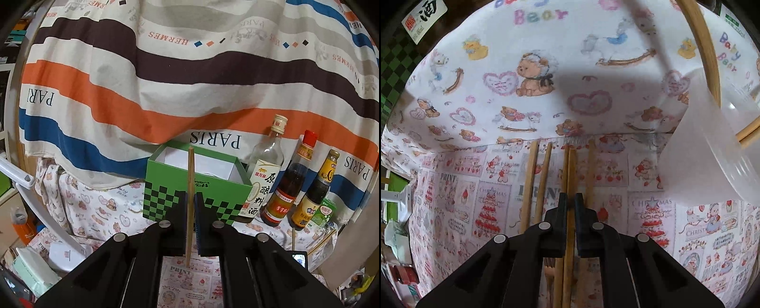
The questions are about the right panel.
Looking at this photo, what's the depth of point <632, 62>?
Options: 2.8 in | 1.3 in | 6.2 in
2.8 in
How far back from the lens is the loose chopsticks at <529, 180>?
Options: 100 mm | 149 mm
149 mm
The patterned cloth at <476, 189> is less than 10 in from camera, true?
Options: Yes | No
Yes
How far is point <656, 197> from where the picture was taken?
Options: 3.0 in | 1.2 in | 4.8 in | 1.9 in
4.8 in
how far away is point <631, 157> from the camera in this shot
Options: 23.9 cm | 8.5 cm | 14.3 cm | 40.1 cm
14.3 cm
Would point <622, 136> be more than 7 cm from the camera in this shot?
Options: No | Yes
Yes
